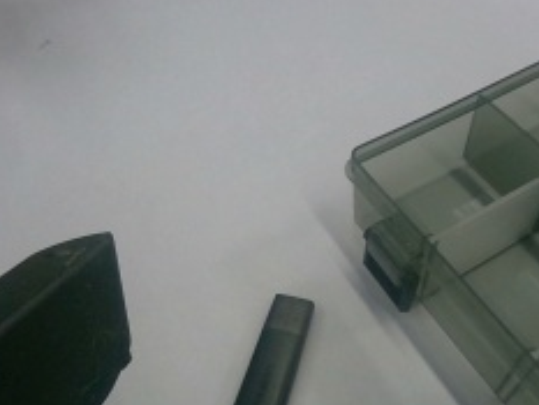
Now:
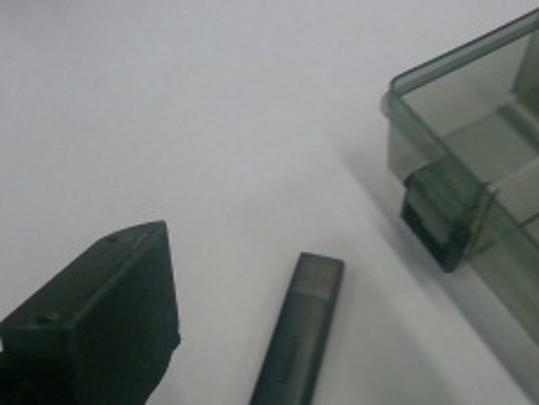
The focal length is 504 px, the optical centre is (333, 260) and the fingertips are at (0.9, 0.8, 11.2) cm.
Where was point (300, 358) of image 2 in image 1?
[272, 384]
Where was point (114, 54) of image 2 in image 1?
[121, 121]
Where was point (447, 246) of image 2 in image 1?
[400, 288]
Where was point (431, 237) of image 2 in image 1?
[388, 281]
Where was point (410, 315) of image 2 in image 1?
[370, 349]
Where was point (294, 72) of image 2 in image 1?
[276, 139]
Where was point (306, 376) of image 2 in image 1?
[277, 400]
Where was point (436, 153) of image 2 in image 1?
[389, 211]
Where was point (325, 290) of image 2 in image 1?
[296, 326]
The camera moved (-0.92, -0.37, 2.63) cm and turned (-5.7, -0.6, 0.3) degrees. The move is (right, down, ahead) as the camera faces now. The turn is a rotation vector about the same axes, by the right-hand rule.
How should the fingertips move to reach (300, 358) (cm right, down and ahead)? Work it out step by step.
Match in image 1: (272, 384)
Lens distortion: small
With the camera's turn undone = (272, 384) rotated by (5.7, 0.6, -0.3) degrees = (279, 332)
Parallax in y = 332 - 358 = -26 px
Pixels from centre = 332 - 260 = 72 px
Depth = (focal length * move down - pixels from centre * move ahead) / parallax = (504 * (-0.37) - 72 * 2.63) / (-26) = (-186.48 - 189.36) / (-26) = -375.84 / (-26) = 14.5 cm
Right of the camera = (x - centre x) * depth / focal length = (300 - 333) * 14.5 / 504 = -0.9 cm
Down from the camera = (y - centre y) * depth / focal length = (358 - 260) * 14.5 / 504 = 2.8 cm
From the fingertips = (right, down, depth) - fingertips = (-0.9, 2.8, 14.5) - (0.9, 0.8, 11.2) = (-1.8, 2.0, 3.3) cm
Is that point where the fingertips would close? no
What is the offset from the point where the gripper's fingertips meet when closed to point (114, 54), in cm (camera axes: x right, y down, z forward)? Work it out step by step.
Match in image 1: (121, 121)
Lens distortion: small, but there's too little parallax to triangulate reliably
Depth: about 22.5 cm
Right of the camera: about -9.9 cm
Down from the camera: about -9.3 cm
From the fingertips = (right, down, depth) - fingertips = (-9.9, -9.3, 22.5) - (0.9, 0.8, 11.2) = (-10.8, -10.1, 11.3) cm
Is that point where the fingertips would close? no
